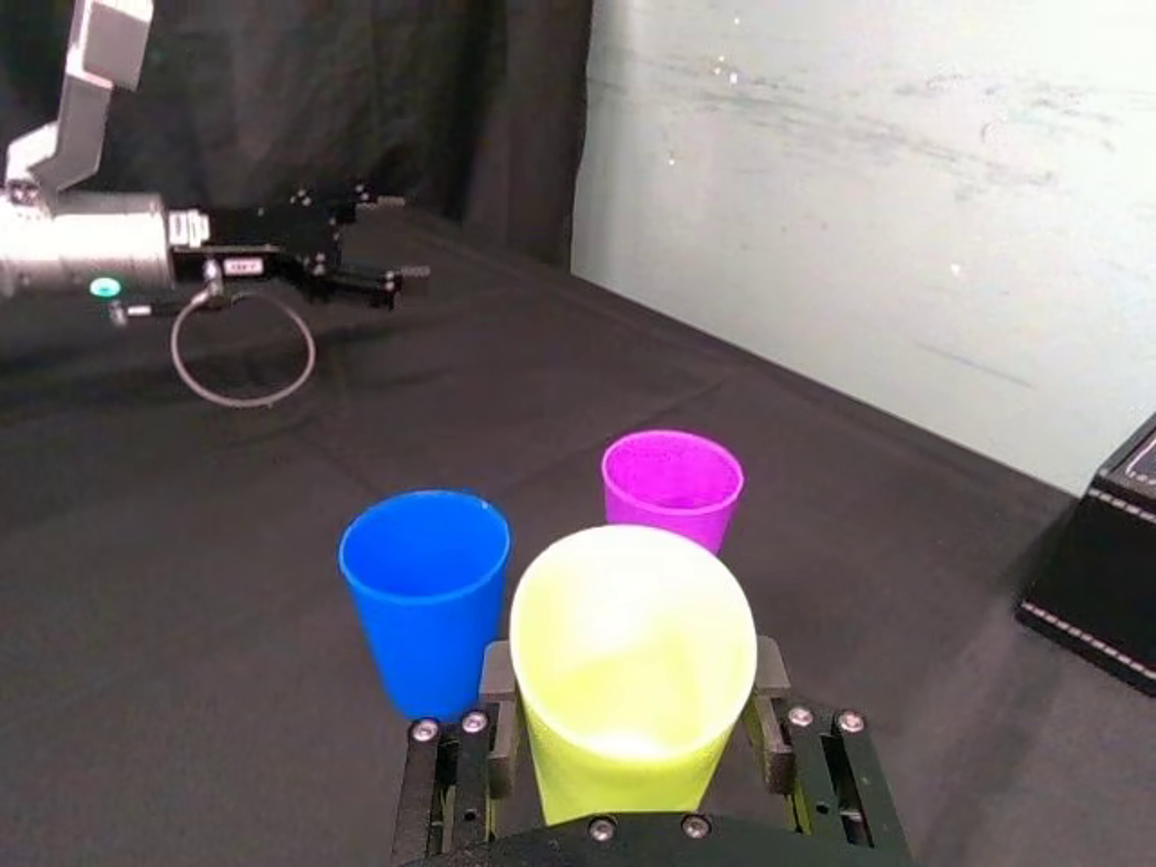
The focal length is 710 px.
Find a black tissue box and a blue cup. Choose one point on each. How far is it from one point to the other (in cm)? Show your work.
Black tissue box: at (1090, 600), depth: about 33.4 cm
Blue cup: at (423, 559), depth: about 31.0 cm
Difference in the image plane: about 31.1 cm
Depth difference = 33.4 - 31.0 = 2.4 cm
Straight-line distance = sqrt(difference in the image plane^2 + depth difference^2) = sqrt(31.1^2 + 2.4^2) = 31.2 cm
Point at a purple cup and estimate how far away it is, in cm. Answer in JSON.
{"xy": [669, 479], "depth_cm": 36.2}
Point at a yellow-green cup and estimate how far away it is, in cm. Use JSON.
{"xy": [633, 624], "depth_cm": 18.4}
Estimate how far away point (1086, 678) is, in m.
0.337
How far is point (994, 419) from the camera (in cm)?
73.8
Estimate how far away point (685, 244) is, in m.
0.979
